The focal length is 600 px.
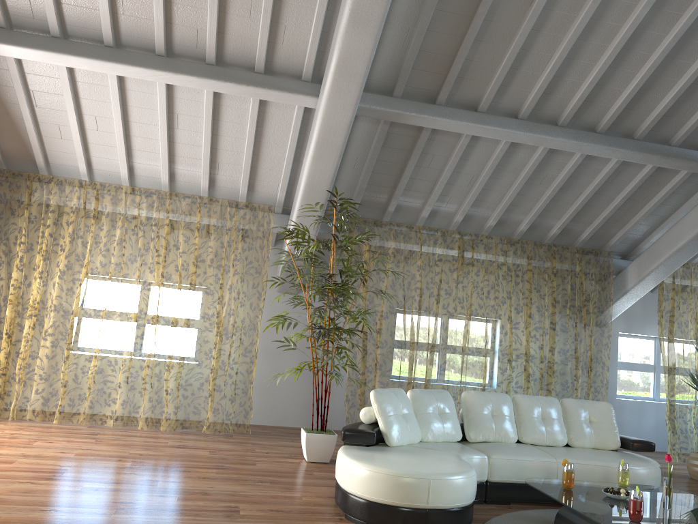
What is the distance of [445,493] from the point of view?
12.1 ft

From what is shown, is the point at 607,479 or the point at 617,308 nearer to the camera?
the point at 607,479

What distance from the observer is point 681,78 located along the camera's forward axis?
18.3 feet

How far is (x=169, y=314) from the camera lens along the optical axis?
1377 cm

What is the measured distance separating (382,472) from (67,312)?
40.6ft

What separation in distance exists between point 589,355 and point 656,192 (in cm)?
934

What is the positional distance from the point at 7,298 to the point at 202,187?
9391mm

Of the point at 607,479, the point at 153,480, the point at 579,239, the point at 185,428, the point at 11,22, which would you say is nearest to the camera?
the point at 153,480

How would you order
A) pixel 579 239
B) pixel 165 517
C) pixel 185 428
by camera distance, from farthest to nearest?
1. pixel 185 428
2. pixel 579 239
3. pixel 165 517

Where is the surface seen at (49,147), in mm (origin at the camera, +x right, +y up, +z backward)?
(-3120, 1189, -6294)

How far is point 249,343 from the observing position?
13.2 meters

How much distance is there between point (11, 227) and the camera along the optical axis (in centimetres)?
1476

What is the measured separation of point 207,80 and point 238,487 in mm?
3348

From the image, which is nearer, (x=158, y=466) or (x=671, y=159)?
(x=158, y=466)

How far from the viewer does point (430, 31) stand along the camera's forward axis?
5145 mm

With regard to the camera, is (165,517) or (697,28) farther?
(697,28)

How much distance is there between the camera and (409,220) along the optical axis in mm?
7368

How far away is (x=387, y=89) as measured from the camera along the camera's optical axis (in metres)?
5.67

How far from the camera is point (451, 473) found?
12.4 ft

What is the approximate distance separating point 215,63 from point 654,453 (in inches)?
296

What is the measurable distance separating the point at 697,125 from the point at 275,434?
5488 millimetres

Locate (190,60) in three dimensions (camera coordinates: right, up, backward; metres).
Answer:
(-1.41, 1.79, -5.38)

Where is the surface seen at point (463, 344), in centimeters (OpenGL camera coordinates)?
(393, -281, -2066)
